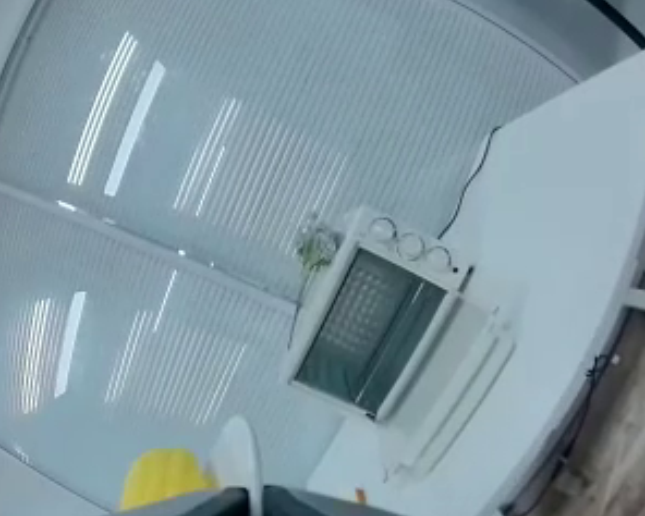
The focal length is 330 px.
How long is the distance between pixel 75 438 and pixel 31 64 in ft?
4.671

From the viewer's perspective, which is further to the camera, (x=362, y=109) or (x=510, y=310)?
(x=362, y=109)

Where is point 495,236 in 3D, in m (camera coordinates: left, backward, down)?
(-0.352, -0.666, -0.052)

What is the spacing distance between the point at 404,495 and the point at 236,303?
2.147 feet

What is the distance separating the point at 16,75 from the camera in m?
0.842

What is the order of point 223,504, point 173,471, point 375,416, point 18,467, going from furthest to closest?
point 18,467 > point 375,416 > point 173,471 > point 223,504

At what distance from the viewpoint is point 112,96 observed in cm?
88.1

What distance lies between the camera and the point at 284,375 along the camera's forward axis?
0.665 m

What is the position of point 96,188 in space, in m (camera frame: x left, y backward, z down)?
(0.685, -0.883, -0.247)

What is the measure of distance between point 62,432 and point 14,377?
294 mm

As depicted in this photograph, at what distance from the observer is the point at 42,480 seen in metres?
0.854

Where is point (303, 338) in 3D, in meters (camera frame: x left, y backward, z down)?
(0.035, -0.660, 0.164)

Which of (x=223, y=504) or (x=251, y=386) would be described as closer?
(x=223, y=504)

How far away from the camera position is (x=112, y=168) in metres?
0.887

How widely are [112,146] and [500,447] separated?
117.9cm

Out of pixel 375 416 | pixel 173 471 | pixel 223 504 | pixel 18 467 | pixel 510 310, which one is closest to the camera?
pixel 223 504

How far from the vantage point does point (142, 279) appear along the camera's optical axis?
894 millimetres

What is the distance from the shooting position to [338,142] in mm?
940

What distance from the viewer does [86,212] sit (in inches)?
34.64

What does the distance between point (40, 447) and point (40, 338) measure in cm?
49.9

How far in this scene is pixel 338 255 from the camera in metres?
0.660

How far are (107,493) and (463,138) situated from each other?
1.762 meters
